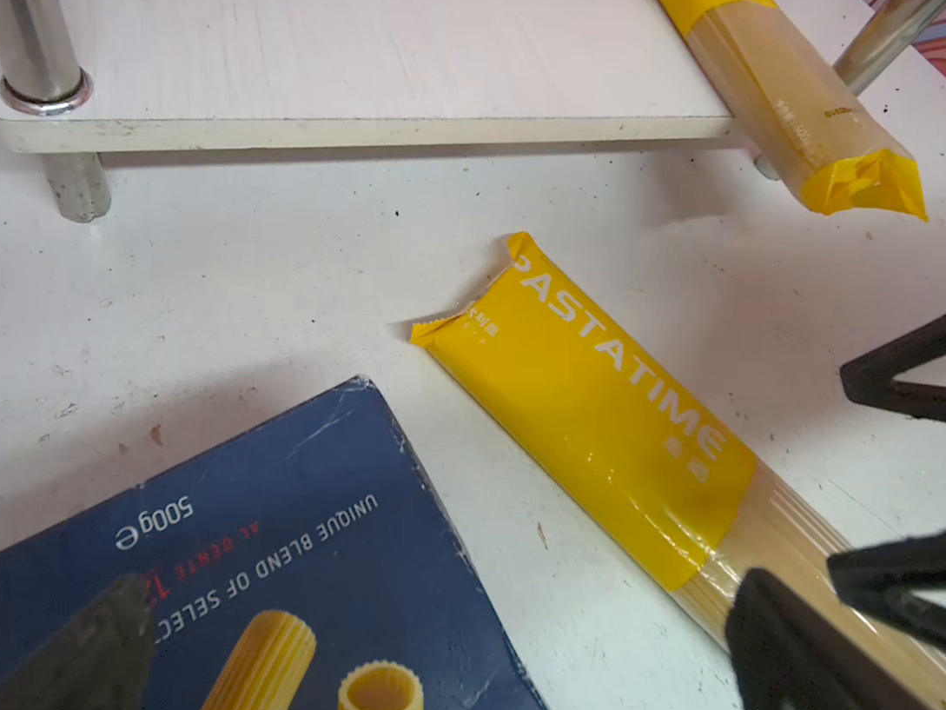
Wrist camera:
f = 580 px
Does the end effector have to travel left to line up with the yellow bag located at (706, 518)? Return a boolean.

false

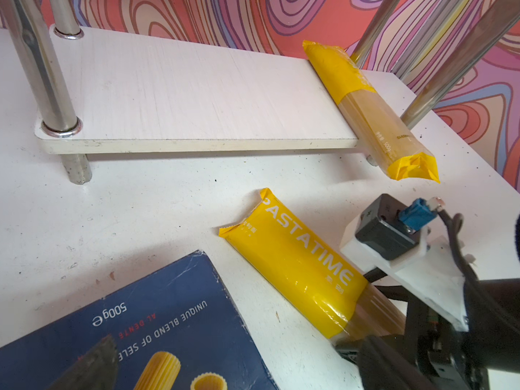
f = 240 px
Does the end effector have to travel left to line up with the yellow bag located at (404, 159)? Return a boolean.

false

